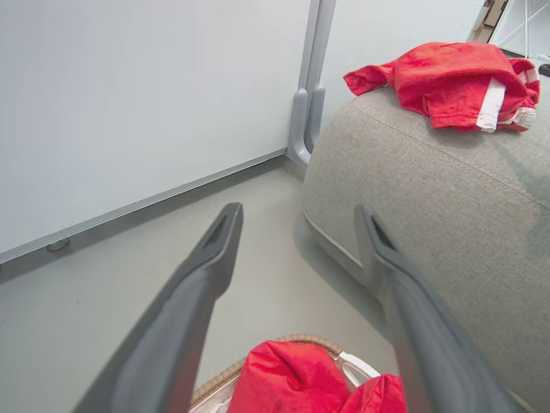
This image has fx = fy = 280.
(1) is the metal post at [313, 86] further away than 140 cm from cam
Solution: no
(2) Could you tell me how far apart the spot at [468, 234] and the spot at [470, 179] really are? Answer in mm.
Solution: 63 mm
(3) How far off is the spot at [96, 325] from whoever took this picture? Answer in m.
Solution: 0.453 m
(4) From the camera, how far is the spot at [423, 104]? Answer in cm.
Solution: 35.3 cm
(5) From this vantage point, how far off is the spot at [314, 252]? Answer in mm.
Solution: 600 mm
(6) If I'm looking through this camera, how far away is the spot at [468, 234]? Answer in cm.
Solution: 30.2 cm
